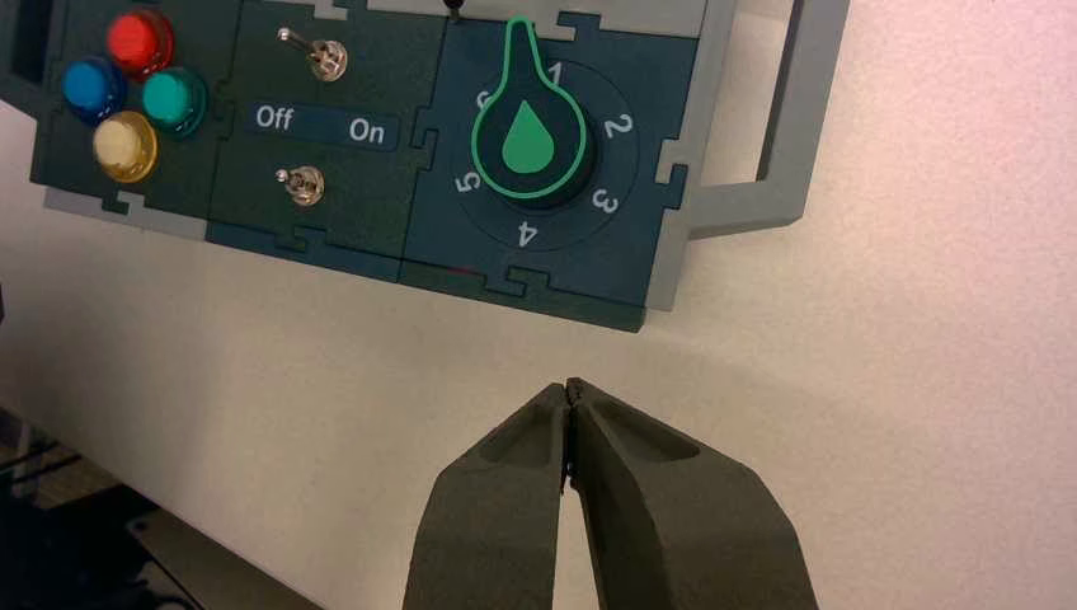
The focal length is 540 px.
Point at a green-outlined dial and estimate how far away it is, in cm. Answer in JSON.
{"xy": [530, 140], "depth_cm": 18.7}
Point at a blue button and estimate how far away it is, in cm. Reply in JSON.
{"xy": [92, 89], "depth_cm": 24.4}
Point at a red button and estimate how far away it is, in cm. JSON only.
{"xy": [140, 41], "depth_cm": 23.7}
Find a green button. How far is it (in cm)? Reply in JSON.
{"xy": [174, 99], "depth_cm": 23.4}
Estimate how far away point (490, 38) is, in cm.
21.1
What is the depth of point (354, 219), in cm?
22.5
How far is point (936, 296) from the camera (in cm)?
25.2
